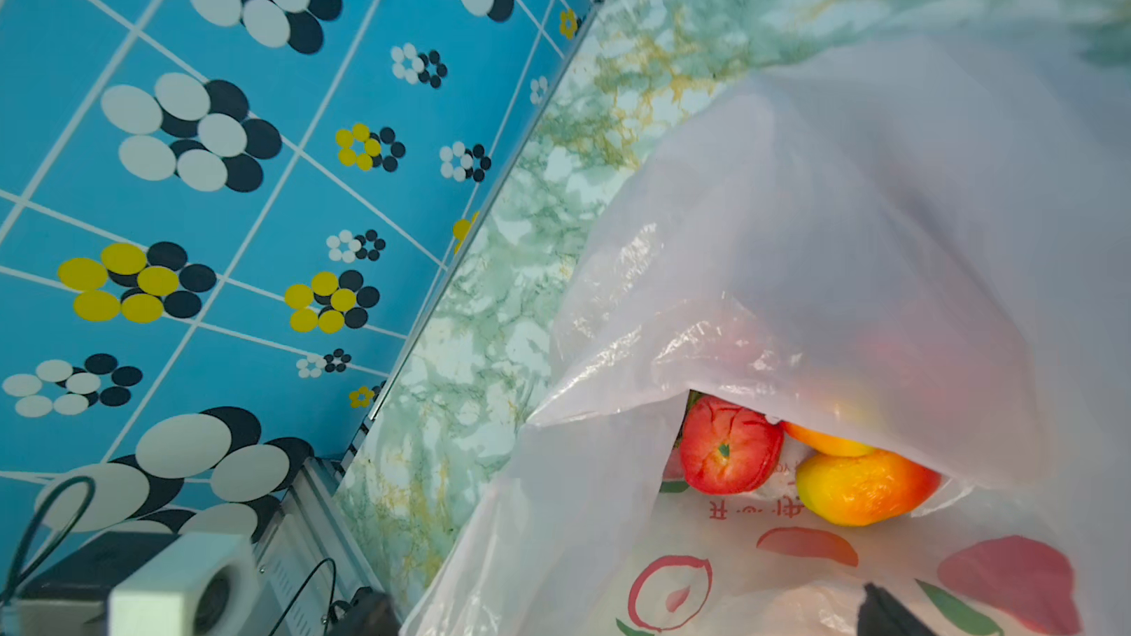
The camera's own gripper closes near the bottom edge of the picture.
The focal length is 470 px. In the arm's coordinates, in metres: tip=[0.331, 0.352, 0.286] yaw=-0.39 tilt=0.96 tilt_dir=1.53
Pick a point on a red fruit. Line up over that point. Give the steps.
Red fruit: pixel (729, 440)
Where the gripper would land: (780, 584)
Error right in the image ~ -0.021 m
Error up in the image ~ 0.078 m
Image right, in the arm's axes = (cos(yaw), sin(yaw)) = (cos(-0.39), sin(-0.39)) = (0.925, -0.380)
Image up, in the arm's axes = (-sin(yaw), cos(yaw)) = (0.380, 0.925)
Move = error right * image right + error up * image up = -0.021 * (0.925, -0.380) + 0.078 * (0.380, 0.925) = (0.010, 0.080) m
Goal = tip + move = (0.331, 0.352) + (0.010, 0.080) = (0.341, 0.432) m
Length of the move = sqrt(0.010**2 + 0.080**2) = 0.081 m
Lined up before the move (within 0.02 m)? 0.081 >= 0.02, so no
